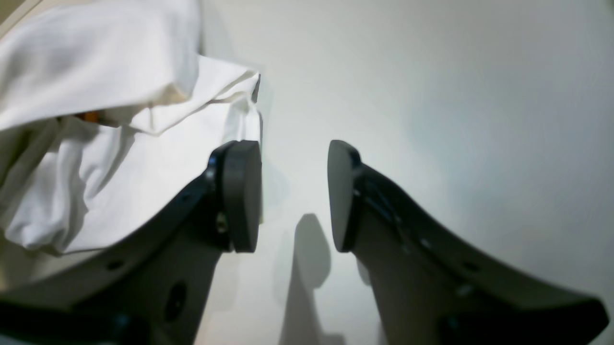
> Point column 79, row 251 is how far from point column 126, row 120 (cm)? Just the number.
11.8
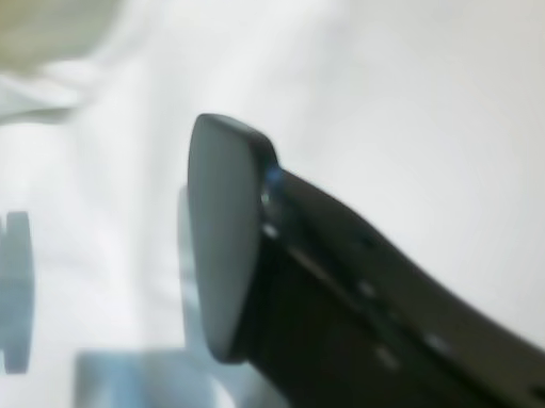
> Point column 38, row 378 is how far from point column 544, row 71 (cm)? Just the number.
15.7
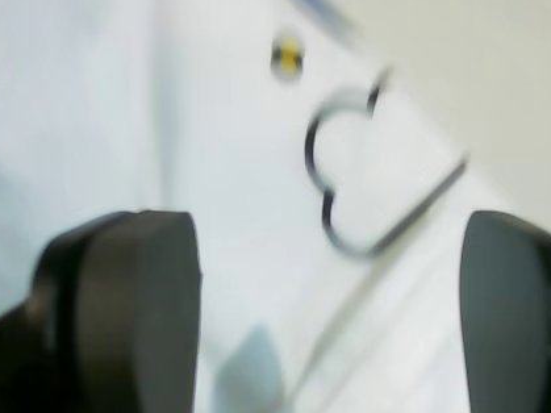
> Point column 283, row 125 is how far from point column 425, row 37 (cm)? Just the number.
5.6
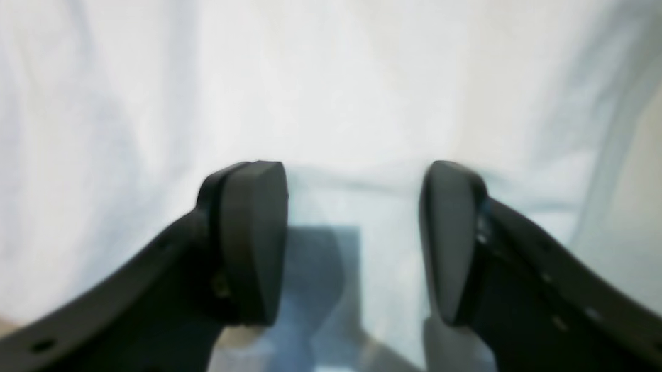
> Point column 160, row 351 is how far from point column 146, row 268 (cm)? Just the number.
1.5
